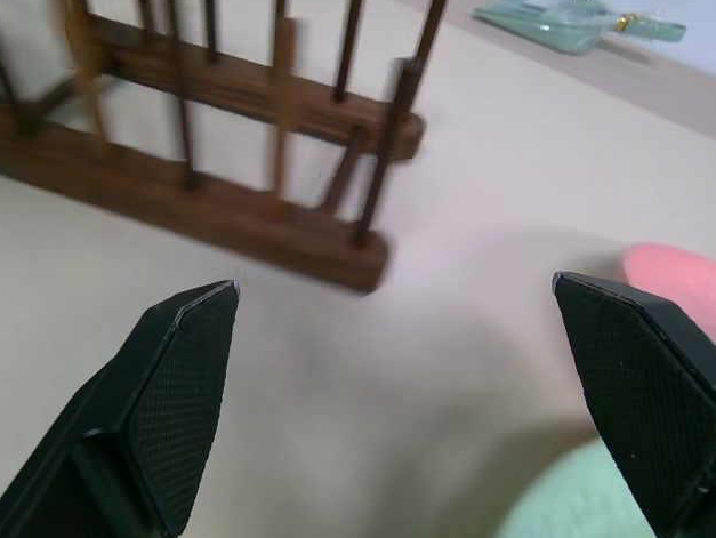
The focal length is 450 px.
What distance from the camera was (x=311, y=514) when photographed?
5.20 inches

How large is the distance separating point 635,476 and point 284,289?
14.1cm

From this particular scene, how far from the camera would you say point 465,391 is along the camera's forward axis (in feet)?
0.563

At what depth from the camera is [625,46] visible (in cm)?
50.2

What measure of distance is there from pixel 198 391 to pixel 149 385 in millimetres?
16

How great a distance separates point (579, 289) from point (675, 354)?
0.026 meters

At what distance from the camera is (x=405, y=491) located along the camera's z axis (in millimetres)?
143

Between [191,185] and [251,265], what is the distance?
0.141ft

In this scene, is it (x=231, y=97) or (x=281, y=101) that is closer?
(x=281, y=101)

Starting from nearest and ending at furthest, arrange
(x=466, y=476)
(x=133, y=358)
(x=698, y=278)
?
(x=133, y=358), (x=466, y=476), (x=698, y=278)

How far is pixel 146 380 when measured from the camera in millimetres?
62

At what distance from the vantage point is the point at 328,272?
192 millimetres

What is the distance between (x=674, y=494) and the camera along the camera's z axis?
6.5 cm

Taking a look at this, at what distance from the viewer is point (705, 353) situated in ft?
0.215

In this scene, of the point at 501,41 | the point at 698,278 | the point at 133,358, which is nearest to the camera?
the point at 133,358

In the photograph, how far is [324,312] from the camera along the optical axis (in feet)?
0.607

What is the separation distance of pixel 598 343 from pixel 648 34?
0.515 meters

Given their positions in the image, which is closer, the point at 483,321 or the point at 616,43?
the point at 483,321

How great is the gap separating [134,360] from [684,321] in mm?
85

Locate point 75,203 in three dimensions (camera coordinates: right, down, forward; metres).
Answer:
(-0.126, -0.029, 0.197)

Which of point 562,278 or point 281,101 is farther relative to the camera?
point 281,101

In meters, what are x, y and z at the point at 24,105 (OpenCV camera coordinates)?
(-0.152, -0.075, 0.202)

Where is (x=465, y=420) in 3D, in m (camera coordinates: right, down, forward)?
(0.039, 0.055, 0.163)
